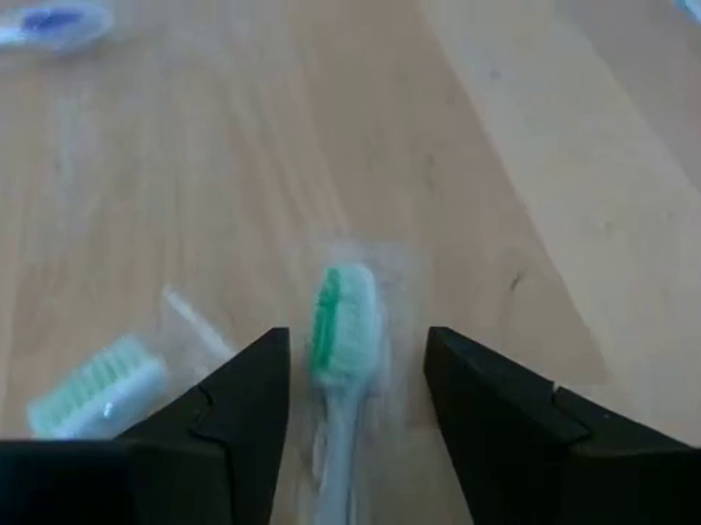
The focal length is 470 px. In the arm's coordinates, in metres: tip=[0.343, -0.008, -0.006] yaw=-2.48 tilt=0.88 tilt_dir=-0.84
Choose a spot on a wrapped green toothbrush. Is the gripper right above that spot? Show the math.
Wrapped green toothbrush: pixel (338, 350)
Where the gripper would land: (358, 344)
Error right in the image ~ -0.005 m
Error up in the image ~ -0.004 m
Image right, in the arm's axes = (cos(yaw), sin(yaw)) = (cos(-2.48), sin(-2.48)) = (-0.789, -0.614)
Image up, in the arm's axes = (-sin(yaw), cos(yaw)) = (0.614, -0.789)
Move = error right * image right + error up * image up = -0.005 * (-0.789, -0.614) + (-0.004) * (0.614, -0.789) = (0.001, 0.006) m
Target = tip + move = (0.343, -0.008) + (0.001, 0.006) = (0.344, -0.002) m
Length of the move = sqrt(0.001**2 + 0.006**2) = 0.006 m
Lined up (within 0.02 m)? 0.006 < 0.02, so yes
